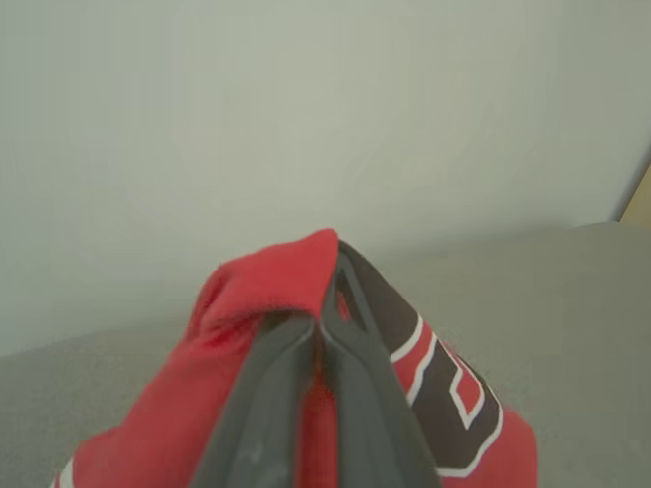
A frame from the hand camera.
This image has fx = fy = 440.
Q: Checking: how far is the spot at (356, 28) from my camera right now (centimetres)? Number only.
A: 39.4
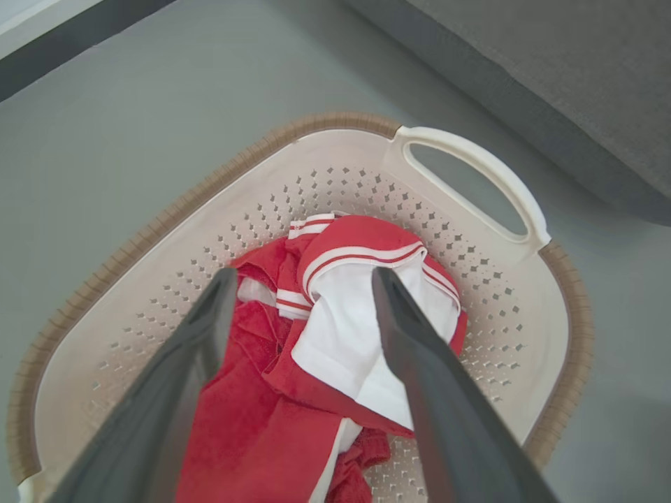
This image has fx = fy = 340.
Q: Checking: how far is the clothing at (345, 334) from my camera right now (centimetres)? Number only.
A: 23.6
